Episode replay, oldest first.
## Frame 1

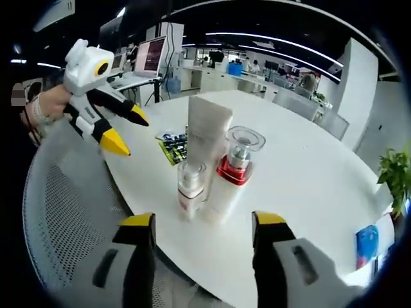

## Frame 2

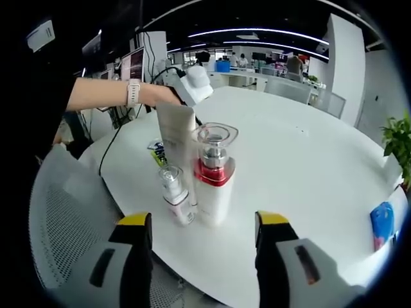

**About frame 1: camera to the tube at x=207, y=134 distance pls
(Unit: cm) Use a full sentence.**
The tube at x=207, y=134 sits 14.4 cm from the camera.

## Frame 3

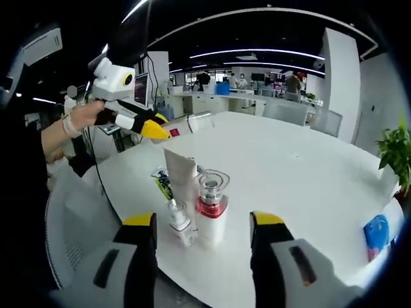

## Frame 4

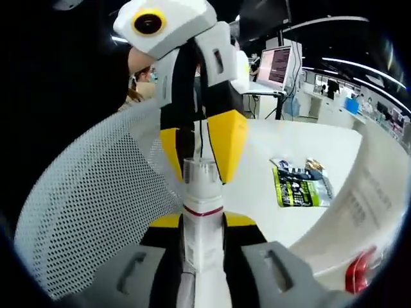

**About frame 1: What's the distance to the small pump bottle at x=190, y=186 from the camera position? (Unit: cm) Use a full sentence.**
The estimated depth of the small pump bottle at x=190, y=186 from the camera is 15.1 cm.

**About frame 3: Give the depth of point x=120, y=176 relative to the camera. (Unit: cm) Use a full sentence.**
From the lens, point x=120, y=176 is about 42.0 cm away.

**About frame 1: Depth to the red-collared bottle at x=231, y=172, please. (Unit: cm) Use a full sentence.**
The red-collared bottle at x=231, y=172 is at a depth of 13.9 cm.

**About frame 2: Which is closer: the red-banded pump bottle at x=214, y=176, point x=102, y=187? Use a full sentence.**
Out of the red-banded pump bottle at x=214, y=176 and point x=102, y=187, closest to the camera is the red-banded pump bottle at x=214, y=176.

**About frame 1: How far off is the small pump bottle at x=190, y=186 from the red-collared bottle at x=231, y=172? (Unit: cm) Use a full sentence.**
Going straight from the red-collared bottle at x=231, y=172 to the small pump bottle at x=190, y=186 covers 4.9 cm.

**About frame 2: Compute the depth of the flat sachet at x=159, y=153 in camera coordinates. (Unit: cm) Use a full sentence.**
The camera is separated from the flat sachet at x=159, y=153 by 36.7 cm.

